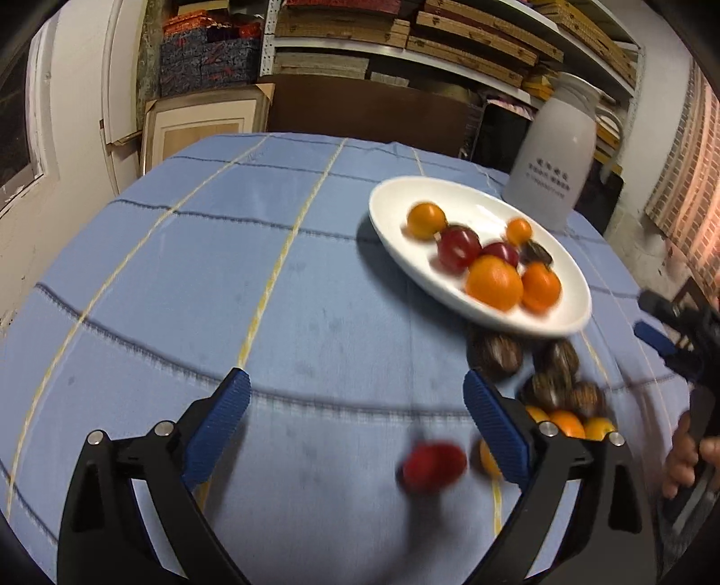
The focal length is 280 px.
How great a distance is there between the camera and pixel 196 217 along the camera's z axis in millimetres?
255

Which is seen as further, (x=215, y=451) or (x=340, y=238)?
(x=340, y=238)

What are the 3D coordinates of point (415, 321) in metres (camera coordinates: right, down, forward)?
(0.043, 0.018, 0.201)

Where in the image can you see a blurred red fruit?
(431, 465)

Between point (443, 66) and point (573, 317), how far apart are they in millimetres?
1155

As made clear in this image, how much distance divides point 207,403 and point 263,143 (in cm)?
52.5

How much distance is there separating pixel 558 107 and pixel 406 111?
802 mm

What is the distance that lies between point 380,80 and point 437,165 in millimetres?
754

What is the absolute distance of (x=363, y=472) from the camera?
12.1 cm

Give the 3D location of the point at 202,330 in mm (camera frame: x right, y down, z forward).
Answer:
(-103, 23, 165)

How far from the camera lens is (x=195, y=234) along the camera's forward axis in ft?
0.77

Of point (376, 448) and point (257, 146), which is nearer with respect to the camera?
point (376, 448)

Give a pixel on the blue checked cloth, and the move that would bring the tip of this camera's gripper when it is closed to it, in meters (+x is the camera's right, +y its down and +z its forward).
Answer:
[224, 293], offset (-0.098, -0.037, 0.060)

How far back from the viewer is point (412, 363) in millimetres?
175

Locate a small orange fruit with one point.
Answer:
(488, 456)

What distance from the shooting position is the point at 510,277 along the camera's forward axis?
180 mm

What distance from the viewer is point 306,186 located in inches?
13.27

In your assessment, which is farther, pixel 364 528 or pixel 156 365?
pixel 156 365

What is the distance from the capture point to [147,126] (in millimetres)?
819

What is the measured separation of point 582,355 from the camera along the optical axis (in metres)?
0.20
